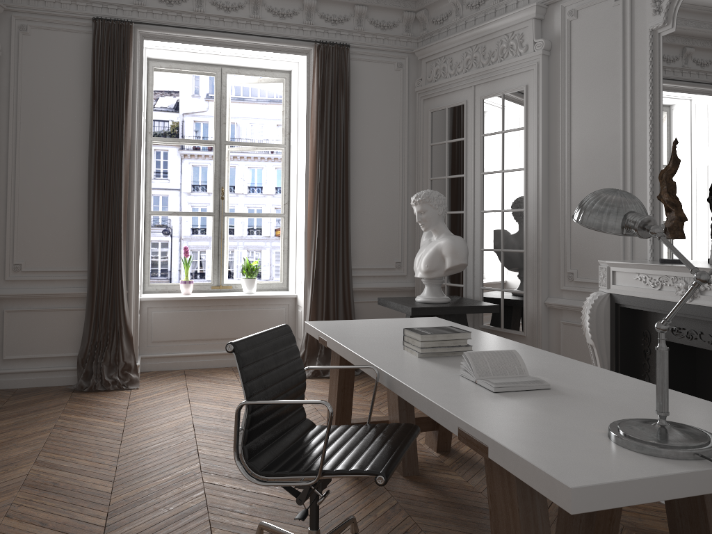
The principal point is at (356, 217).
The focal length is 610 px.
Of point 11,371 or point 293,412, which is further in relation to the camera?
point 11,371

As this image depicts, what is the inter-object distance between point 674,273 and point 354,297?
3.19 metres

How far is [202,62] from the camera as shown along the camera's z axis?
6.25 metres

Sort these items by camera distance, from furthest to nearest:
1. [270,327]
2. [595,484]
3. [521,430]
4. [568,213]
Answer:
[270,327]
[568,213]
[521,430]
[595,484]

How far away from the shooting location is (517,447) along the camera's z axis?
5.23 ft

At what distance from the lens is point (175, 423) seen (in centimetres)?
417

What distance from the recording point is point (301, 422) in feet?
8.16

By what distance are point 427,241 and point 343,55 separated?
6.80ft

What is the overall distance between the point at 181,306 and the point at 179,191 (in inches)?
135

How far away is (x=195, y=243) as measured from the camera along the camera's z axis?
354 inches

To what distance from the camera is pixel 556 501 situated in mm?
1390

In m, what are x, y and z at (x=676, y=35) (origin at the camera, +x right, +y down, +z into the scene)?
(2.03, -1.15, 3.89)

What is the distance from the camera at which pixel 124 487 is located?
3.13 meters

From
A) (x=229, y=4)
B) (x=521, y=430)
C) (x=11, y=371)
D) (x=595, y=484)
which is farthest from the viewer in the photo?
(x=229, y=4)

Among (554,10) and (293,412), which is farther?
(554,10)

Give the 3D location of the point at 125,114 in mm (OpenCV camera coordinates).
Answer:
(-1988, -886, 5301)

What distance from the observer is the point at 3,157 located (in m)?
5.10

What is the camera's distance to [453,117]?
571cm

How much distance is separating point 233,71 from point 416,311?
328 cm

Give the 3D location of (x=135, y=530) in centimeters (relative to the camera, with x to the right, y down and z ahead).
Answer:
(-96, 136, 267)

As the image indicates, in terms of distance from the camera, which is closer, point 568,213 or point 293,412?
point 293,412

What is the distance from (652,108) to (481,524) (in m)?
2.81

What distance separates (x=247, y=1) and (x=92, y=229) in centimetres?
249
